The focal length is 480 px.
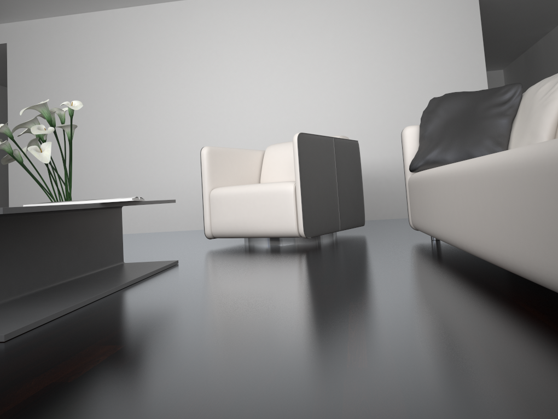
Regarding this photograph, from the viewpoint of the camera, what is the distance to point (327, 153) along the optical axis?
302 cm

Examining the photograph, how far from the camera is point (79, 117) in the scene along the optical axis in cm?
528

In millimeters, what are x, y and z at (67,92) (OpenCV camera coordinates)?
(-2375, -1303, 5292)

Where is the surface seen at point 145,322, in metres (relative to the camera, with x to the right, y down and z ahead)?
(-0.34, 0.29, 1.27)

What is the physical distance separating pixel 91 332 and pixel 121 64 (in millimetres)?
4585

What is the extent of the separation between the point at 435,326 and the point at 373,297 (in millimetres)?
329

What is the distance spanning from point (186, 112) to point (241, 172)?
6.46 ft

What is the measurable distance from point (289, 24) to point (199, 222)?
7.49ft

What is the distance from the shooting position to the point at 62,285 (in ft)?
6.17

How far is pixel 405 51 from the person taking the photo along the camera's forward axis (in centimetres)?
471

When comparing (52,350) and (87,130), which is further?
(87,130)

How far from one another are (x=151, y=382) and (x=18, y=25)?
5.82 metres

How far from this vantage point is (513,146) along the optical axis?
2283 mm

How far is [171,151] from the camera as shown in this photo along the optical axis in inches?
202

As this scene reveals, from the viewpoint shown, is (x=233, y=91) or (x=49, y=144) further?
(x=233, y=91)

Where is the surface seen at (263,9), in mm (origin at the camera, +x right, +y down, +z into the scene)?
(-166, -2118, 4920)

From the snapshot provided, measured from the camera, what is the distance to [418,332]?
3.40ft

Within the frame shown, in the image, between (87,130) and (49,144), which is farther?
(87,130)

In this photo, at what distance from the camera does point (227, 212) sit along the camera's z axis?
9.99ft

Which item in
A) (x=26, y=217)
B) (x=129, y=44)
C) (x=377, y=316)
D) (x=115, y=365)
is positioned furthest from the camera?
(x=129, y=44)

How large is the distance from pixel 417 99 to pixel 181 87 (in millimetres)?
2468

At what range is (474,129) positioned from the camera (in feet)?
7.97

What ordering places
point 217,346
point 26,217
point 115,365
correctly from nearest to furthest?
point 115,365 → point 217,346 → point 26,217
